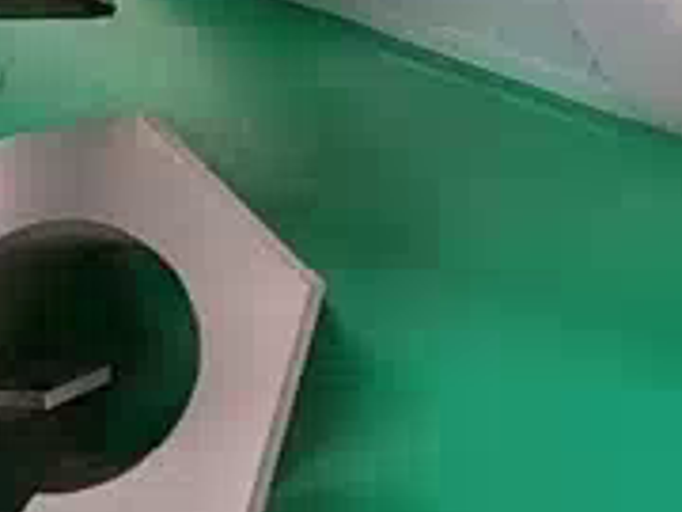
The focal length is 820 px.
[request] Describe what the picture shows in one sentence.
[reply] A blurry close-up shows part of a pale, angular, nut-like object with a large round hole on a green surface, with a whitish object at the top right and something dark at the top left.
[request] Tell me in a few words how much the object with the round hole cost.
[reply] Can't tell from the photo.
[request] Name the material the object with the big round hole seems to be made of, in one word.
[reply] Metal
[request] Answer this for the image: point (365,415) closer to the camera than the hex nut at pixel (248,350)?
[reply] No
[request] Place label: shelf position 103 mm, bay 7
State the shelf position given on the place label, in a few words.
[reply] 103 mm
